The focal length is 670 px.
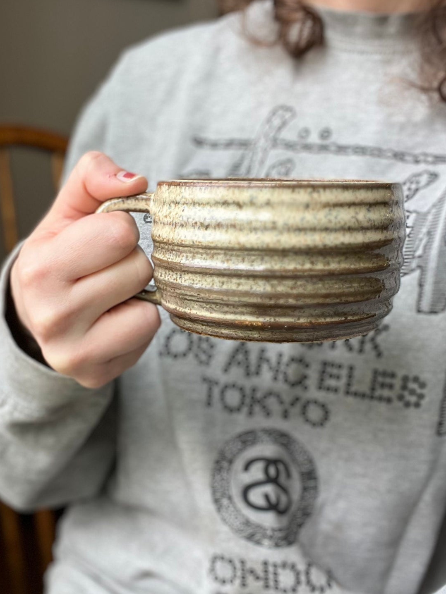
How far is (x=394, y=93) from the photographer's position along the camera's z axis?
2.09 feet

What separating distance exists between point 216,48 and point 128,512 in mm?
510

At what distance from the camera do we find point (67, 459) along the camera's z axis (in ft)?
2.06

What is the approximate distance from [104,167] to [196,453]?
0.98 feet

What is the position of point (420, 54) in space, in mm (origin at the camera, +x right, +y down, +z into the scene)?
(186, -228, 639)

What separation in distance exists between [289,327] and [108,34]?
4.81 ft

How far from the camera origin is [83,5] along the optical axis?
1.57 m

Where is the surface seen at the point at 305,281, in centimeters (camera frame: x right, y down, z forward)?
(4, -1, 32)

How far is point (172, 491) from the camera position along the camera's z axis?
640 mm

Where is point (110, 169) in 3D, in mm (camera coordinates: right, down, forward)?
(-72, -81, 427)

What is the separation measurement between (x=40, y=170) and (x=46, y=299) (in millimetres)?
1211

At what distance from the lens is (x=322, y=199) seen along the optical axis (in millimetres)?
311

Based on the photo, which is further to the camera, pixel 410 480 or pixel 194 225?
pixel 410 480

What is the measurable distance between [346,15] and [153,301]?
1.29 feet

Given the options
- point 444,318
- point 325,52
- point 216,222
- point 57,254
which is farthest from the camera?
point 325,52

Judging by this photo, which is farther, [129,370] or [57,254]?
[129,370]

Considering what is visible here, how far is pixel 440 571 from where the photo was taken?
610mm

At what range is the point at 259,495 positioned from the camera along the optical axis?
23.2 inches

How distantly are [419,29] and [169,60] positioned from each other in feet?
0.89

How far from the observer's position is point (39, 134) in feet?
3.06

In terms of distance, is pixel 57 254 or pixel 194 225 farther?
pixel 57 254

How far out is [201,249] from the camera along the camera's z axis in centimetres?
33

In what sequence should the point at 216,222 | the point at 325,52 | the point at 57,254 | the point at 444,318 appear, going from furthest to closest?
1. the point at 325,52
2. the point at 444,318
3. the point at 57,254
4. the point at 216,222
